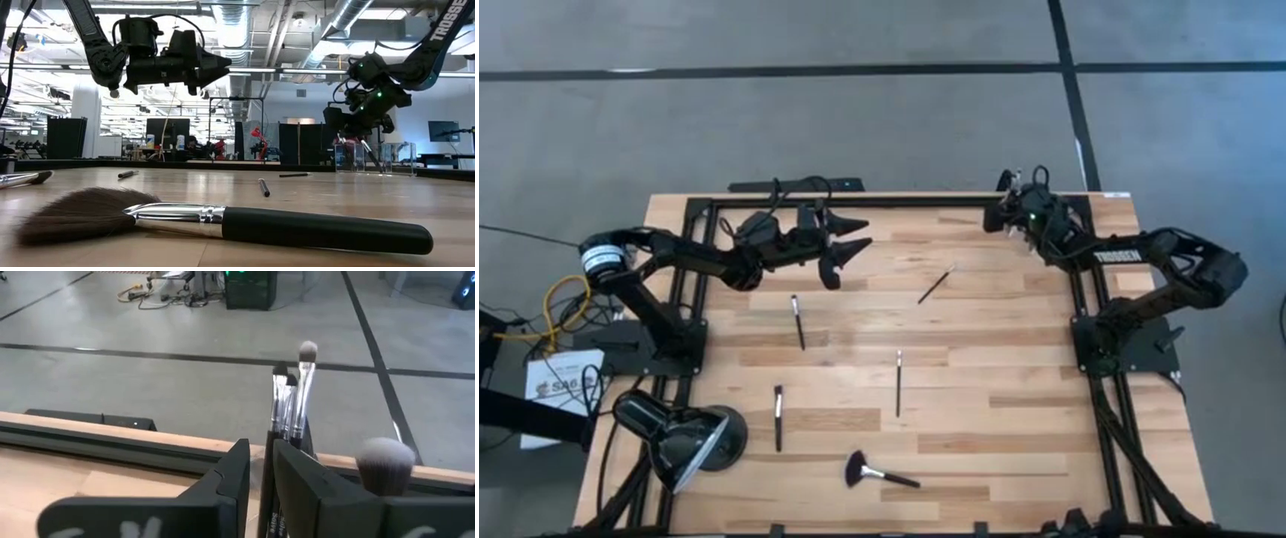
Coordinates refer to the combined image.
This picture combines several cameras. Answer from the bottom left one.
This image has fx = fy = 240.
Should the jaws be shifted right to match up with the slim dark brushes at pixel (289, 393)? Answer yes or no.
Yes.
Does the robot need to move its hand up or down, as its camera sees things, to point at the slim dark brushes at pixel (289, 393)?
Up.
